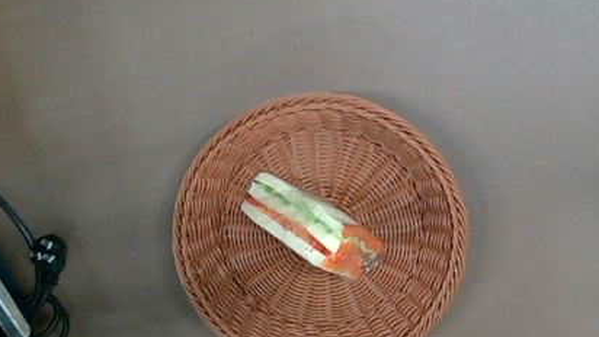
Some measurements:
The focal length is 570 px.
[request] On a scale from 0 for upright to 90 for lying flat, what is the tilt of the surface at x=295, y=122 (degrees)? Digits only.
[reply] 35
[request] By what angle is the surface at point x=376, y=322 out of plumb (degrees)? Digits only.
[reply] 48
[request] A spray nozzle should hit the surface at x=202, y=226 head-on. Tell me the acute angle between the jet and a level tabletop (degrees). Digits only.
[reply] 34
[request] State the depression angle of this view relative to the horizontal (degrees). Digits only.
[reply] 79
